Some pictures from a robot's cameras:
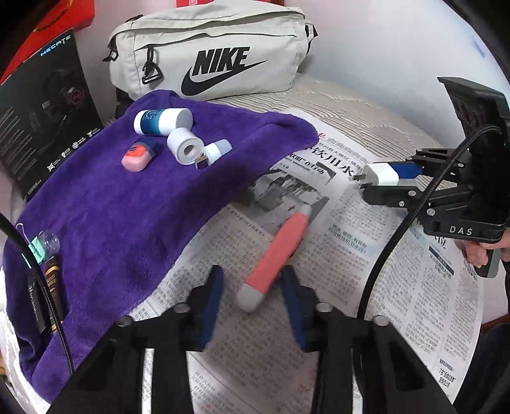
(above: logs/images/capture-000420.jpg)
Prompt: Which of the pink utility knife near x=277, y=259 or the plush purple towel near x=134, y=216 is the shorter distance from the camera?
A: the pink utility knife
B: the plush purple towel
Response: A: the pink utility knife

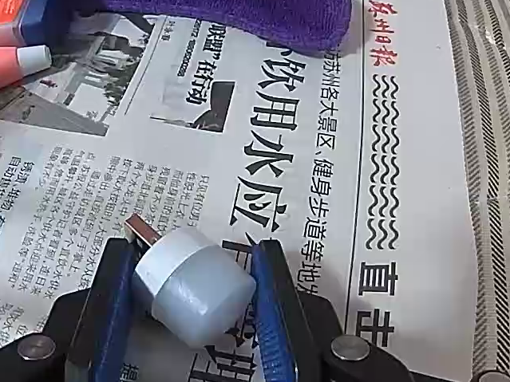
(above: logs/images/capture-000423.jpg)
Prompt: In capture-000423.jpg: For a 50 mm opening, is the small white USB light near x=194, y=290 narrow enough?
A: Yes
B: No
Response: A: Yes

